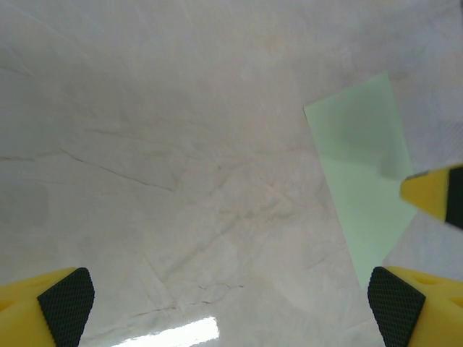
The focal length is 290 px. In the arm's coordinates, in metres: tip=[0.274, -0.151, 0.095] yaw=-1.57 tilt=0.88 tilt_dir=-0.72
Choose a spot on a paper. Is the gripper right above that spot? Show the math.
Paper: at (356, 124)
Spot straight below the gripper: (139, 258)
Error right in the picture ≈ 0.227 m
Error up in the picture ≈ 0.121 m
Picture right, in the arm's axes = (cos(yaw), sin(yaw)) = (cos(-1.57), sin(-1.57)) = (0.001, -1.000)
Picture up, in the arm's axes = (-sin(yaw), cos(yaw)) = (1.000, 0.001)
Move = error right · picture right + error up · picture up = 0.227 · (0.001, -1.000) + 0.121 · (1.000, 0.001) = (0.121, -0.227) m
Goal = tip + move = (0.274, -0.151) + (0.121, -0.227) = (0.395, -0.378) m
Length of the move = √(0.121² + (-0.227)²) = 0.257 m
Lined up (within 0.02 m)? 0.257 ≥ 0.02, so no
